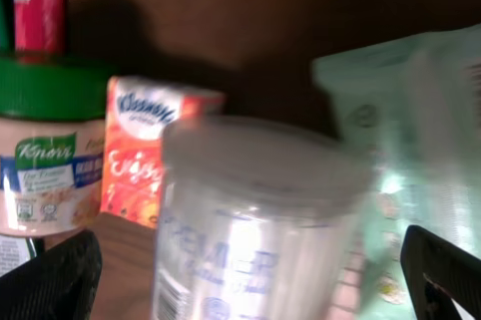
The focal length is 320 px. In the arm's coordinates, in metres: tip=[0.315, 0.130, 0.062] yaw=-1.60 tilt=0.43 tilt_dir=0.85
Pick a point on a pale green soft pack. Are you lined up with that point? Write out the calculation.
Pale green soft pack: pixel (449, 109)
Going straight down, the gripper lands at: (245, 257)
Offset right in the picture ≈ 0.059 m
Offset up in the picture ≈ 0.042 m
Picture right, in the arm's axes = (cos(yaw), sin(yaw)) = (cos(-1.60), sin(-1.60)) = (-0.029, -1.000)
Picture up, in the arm's axes = (-sin(yaw), cos(yaw)) = (1.000, -0.029)
Move = offset right * picture right + offset up * picture up = 0.059 * (-0.029, -1.000) + 0.042 * (1.000, -0.029) = (0.040, -0.060) m
Goal = tip + move = (0.315, 0.130) + (0.040, -0.060) = (0.355, 0.070) m
Length of the move = sqrt(0.040^2 + (-0.060)^2) = 0.072 m
Lined up (within 0.02 m)? 0.072 >= 0.02, so no
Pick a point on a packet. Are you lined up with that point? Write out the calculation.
Packet: pixel (147, 104)
Going straight down, the gripper lands at: (245, 257)
Offset right in the picture ≈ -0.064 m
Offset up in the picture ≈ 0.041 m
Picture right, in the arm's axes = (cos(yaw), sin(yaw)) = (cos(-1.60), sin(-1.60)) = (-0.029, -1.000)
Picture up, in the arm's axes = (-sin(yaw), cos(yaw)) = (1.000, -0.029)
Move = offset right * picture right + offset up * picture up = -0.064 * (-0.029, -1.000) + 0.041 * (1.000, -0.029) = (0.043, 0.063) m
Goal = tip + move = (0.315, 0.130) + (0.043, 0.063) = (0.358, 0.193) m
Length of the move = sqrt(0.043^2 + 0.063^2) = 0.076 m
Lined up (within 0.02 m)? 0.076 >= 0.02, so no
